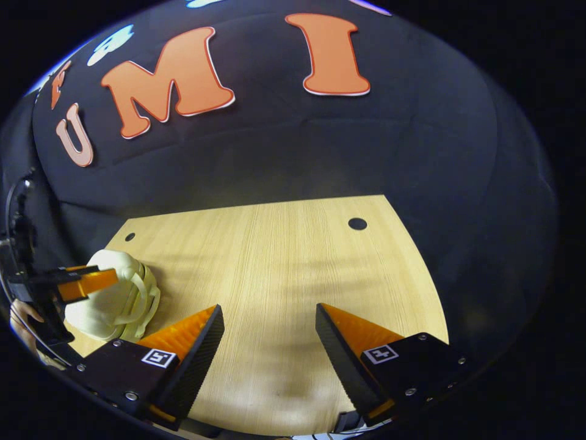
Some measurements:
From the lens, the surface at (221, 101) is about 35.8 centimetres away.
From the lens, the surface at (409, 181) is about 57.3 centimetres away.
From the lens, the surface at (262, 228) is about 57.8 centimetres away.
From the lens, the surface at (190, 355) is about 6.8 centimetres away.
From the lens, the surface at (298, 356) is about 28.6 centimetres away.
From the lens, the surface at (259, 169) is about 54.1 centimetres away.
